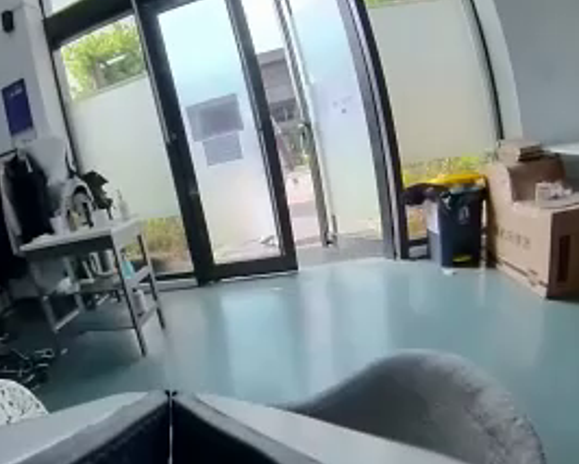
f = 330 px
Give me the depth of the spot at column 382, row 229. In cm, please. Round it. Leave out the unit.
270
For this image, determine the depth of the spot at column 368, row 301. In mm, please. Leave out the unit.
2124
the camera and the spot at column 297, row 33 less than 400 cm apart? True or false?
true
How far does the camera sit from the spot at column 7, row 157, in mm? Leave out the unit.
2002
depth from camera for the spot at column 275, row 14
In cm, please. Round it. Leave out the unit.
233
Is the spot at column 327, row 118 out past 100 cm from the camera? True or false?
true
